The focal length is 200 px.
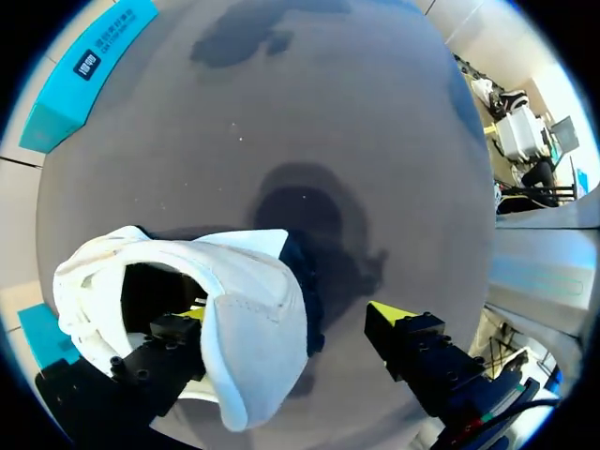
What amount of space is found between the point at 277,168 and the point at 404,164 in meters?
0.116

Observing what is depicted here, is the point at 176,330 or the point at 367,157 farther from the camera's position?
the point at 367,157

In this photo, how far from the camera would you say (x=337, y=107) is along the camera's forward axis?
0.515ft

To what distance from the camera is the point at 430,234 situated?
0.159 meters

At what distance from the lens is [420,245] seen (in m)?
0.159

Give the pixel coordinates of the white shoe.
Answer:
(248, 280)

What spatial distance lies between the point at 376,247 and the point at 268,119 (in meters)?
0.145

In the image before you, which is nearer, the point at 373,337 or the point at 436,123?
the point at 373,337

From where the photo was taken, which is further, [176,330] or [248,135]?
[248,135]

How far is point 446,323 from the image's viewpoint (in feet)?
0.526

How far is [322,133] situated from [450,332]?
0.262 meters

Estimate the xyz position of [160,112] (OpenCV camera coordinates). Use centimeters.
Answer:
(-15.3, -13.1, 15.2)

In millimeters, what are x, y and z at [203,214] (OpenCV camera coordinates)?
(-80, -13, 154)

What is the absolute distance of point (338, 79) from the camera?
0.515 feet

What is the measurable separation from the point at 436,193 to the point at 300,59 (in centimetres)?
20.0

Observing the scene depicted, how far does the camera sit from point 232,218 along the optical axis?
0.155 meters

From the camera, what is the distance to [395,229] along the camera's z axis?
158 millimetres

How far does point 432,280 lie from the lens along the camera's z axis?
159 millimetres
